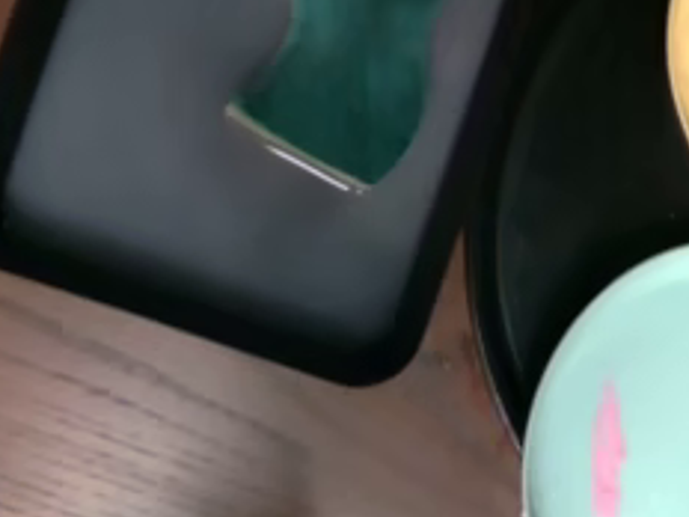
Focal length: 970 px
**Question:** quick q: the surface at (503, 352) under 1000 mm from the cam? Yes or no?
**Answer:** yes

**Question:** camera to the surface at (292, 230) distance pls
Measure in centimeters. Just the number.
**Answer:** 40.3

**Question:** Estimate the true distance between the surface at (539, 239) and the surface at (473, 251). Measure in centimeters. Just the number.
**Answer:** 2.9

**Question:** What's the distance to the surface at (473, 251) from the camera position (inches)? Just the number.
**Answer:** 15.9

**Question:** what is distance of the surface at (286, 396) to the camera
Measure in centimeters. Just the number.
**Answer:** 41.5

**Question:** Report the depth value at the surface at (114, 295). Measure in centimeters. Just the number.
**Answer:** 40.3

